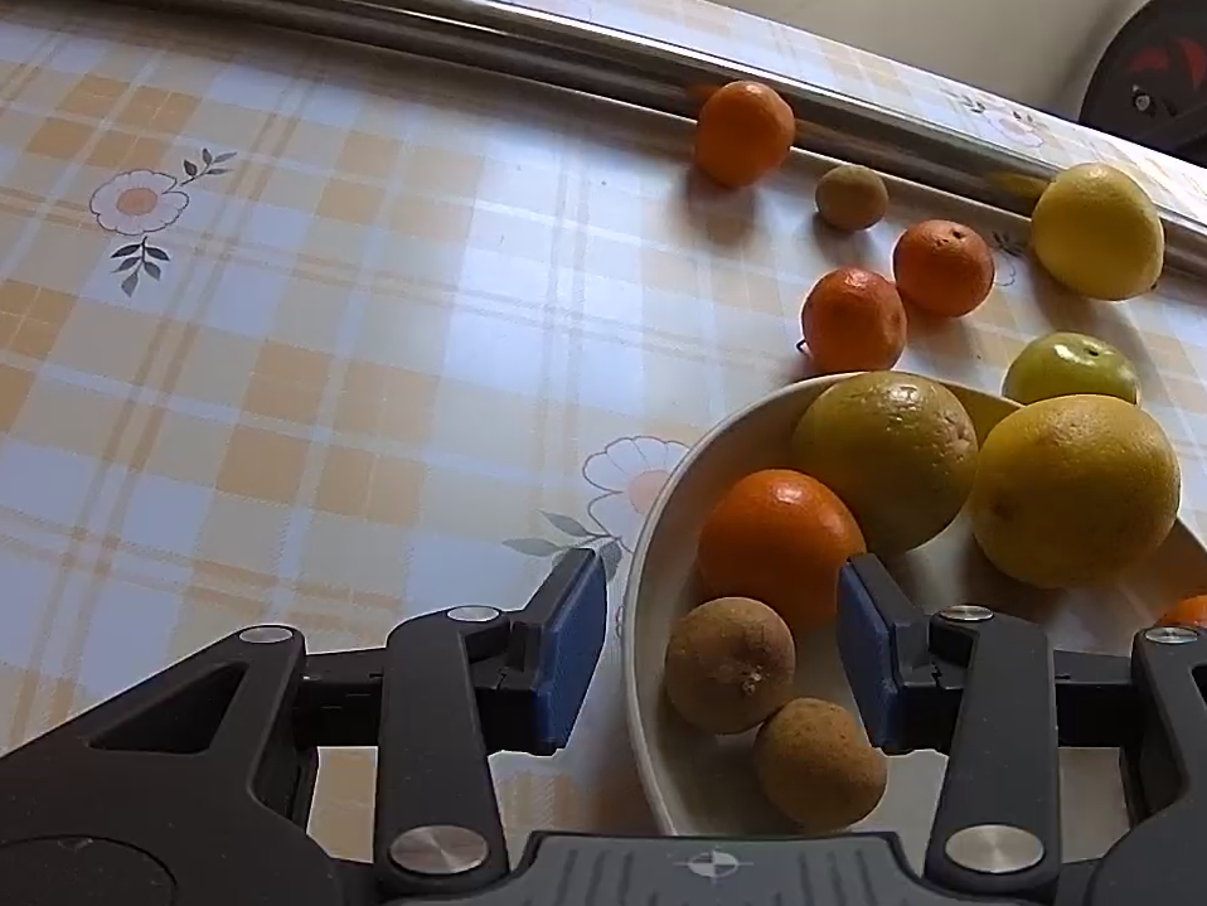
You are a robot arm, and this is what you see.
Operator: Would a 5.2 centimetres slot accommodate the brown fruits widthwise? Answer yes or no.
Robot: yes
Operator: How far into the scene is the brown fruits, counting from the camera?
Robot: About 18.1 centimetres.
Operator: Depth reading at the plate?
Robot: The camera is 18.9 centimetres from the plate.
